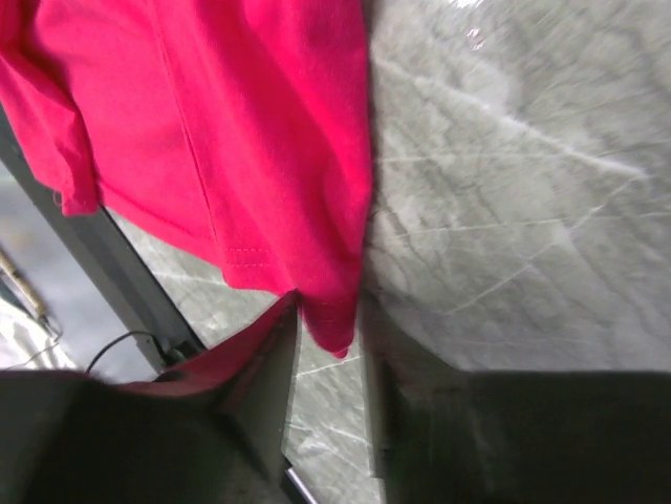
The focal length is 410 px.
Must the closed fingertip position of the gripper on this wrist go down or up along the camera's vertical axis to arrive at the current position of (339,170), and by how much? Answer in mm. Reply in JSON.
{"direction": "up", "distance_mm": 42}

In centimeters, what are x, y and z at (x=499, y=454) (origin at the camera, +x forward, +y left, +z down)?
(3.0, -1.1, 1.5)

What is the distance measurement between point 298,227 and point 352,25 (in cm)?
5.9

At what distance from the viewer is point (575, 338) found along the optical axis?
11.2 cm

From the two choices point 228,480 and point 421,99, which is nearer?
point 228,480

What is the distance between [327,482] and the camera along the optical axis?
0.269 m

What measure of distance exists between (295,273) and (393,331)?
49 mm

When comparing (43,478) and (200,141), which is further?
(200,141)

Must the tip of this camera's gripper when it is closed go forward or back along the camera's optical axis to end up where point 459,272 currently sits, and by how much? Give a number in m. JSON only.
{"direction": "back", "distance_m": 0.025}

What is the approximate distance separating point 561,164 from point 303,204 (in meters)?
0.071

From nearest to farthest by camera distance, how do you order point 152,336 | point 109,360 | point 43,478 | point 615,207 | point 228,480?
point 43,478, point 228,480, point 615,207, point 152,336, point 109,360

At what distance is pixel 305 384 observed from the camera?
0.719 ft

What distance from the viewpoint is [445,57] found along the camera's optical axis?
0.318ft

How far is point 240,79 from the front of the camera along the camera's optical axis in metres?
0.118

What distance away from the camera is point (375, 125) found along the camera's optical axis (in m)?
0.117

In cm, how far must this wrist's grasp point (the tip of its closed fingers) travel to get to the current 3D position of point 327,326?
1.0

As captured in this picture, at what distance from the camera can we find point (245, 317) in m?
0.223

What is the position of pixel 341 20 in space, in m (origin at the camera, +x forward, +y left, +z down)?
(0.102, 0.001, -0.057)

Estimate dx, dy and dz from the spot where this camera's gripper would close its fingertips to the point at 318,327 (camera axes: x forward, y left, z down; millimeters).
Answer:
(4, 4, 10)

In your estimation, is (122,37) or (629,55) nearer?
(629,55)

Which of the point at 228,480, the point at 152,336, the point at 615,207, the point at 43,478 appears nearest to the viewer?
the point at 43,478

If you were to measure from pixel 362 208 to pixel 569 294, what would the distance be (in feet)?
0.203

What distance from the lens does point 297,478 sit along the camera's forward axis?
0.987 feet

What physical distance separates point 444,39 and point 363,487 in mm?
236

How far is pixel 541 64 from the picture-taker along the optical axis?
86 millimetres

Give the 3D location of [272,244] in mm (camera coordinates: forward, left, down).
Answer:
(143, 25, -2)

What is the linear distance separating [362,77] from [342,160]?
0.94 inches
